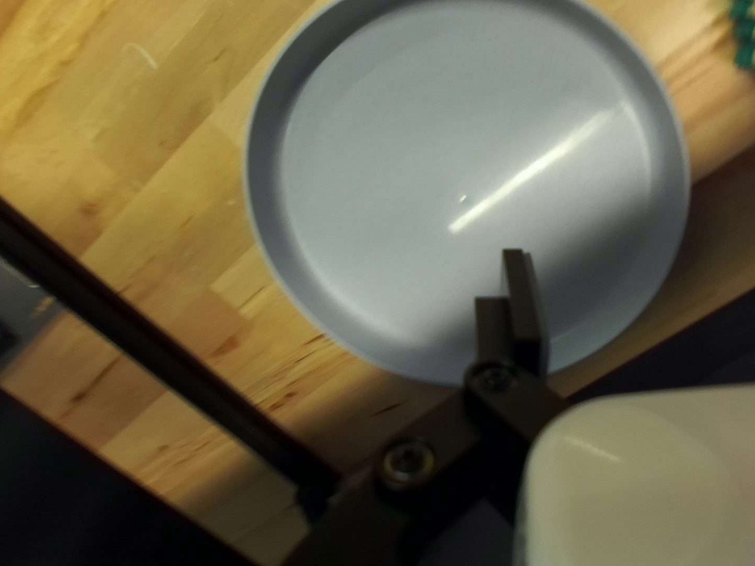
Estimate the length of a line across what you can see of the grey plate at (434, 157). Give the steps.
True size ≈ 24.8 cm
Edges: (248, 192), (689, 192)
Size in pixels = 689 − 248 = 441 px
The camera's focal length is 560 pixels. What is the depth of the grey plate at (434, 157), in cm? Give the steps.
Depth = focal length × true size / size in pixels = 560 × 24.8 / 441 = 31.5 cm
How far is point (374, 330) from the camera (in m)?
0.378
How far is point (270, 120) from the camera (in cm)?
31.1
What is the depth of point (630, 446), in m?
0.071
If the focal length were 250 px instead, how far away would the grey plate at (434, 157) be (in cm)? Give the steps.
Depth = focal length × true size / size in pixels = 250 × 24.8 / 441 = 14.1 cm
